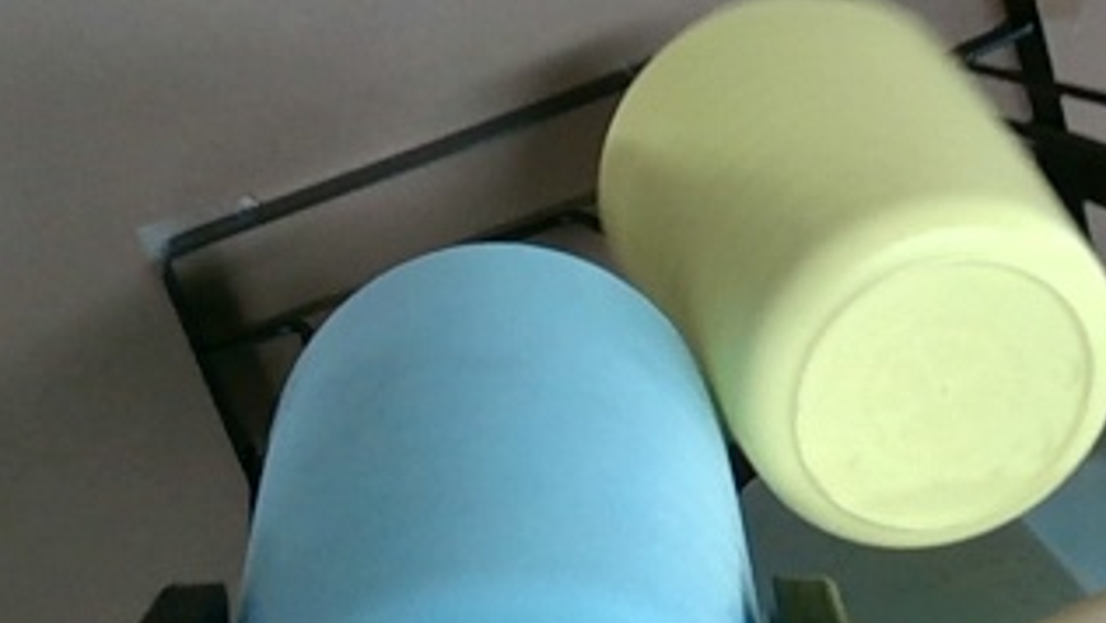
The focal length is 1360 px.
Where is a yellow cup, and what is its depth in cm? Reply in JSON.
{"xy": [873, 271], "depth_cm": 19.0}
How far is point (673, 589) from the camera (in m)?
0.135
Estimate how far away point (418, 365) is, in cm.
17.1
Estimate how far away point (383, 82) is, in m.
0.325
